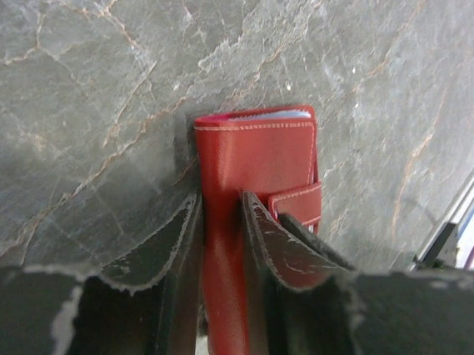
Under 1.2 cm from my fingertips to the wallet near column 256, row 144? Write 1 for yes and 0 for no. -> 0
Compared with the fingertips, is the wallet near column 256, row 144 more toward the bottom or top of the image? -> top
